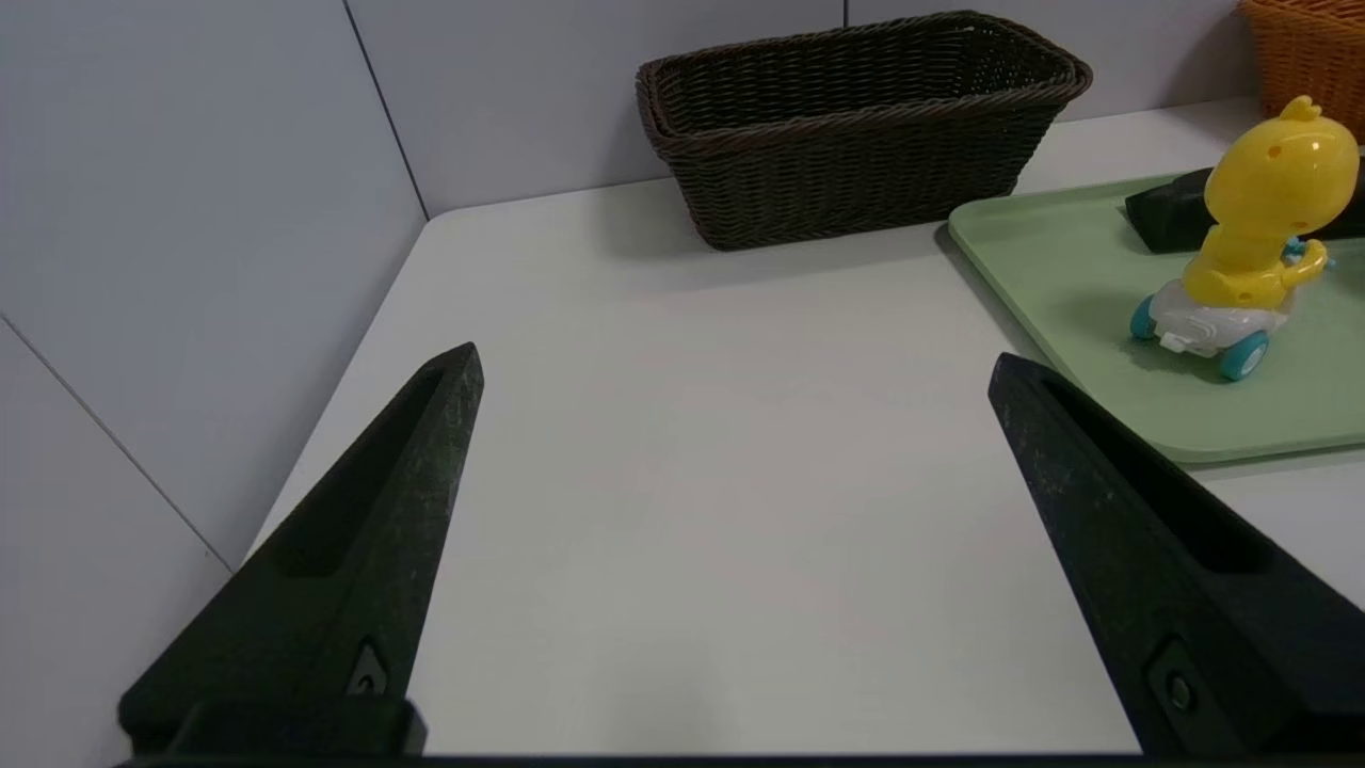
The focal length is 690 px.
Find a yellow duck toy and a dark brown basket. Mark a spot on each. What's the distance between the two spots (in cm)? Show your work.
Yellow duck toy: at (1282, 182), depth ≈ 29.1 cm
Dark brown basket: at (836, 131), depth ≈ 43.0 cm
Gap across the image ≈ 17.6 cm
Depth gap = 43.0 − 29.1 = 13.9 cm
Straight-line distance = √(gap across the image² + depth gap²) = √(17.6² + 13.9²) = 22.4 cm
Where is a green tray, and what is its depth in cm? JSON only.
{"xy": [1063, 259], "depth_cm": 44.8}
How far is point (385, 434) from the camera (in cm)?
9.7
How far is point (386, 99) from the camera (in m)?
0.593
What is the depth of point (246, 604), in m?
0.070
